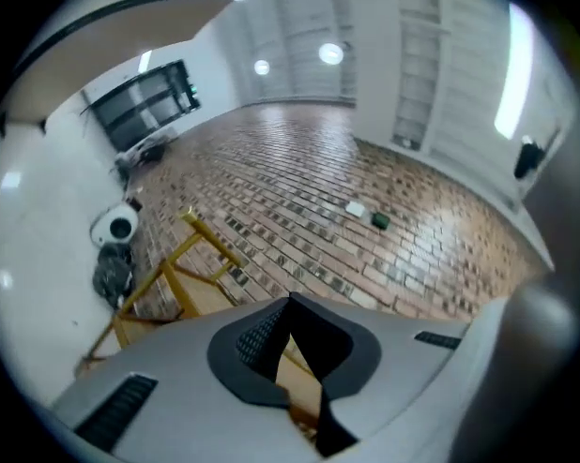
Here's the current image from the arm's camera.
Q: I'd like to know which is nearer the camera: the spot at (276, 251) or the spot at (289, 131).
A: spot at (276, 251)
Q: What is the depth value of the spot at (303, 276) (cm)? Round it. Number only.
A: 60
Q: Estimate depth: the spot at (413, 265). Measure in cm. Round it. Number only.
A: 55
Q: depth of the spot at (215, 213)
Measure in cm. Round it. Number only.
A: 89
